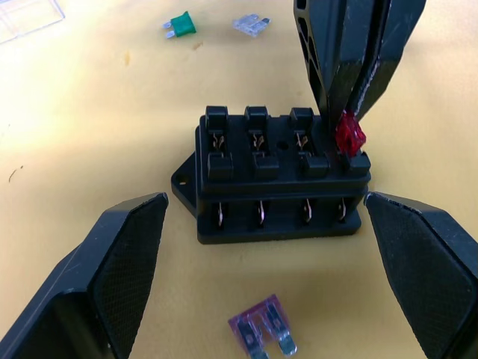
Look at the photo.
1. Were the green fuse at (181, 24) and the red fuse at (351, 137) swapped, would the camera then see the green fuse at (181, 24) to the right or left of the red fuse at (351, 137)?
right
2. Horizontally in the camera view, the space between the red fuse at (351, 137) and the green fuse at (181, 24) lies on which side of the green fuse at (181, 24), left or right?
right
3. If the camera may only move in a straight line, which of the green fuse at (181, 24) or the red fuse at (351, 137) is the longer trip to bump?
the green fuse
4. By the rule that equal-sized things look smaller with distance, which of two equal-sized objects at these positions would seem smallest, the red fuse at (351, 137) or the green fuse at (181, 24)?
the green fuse
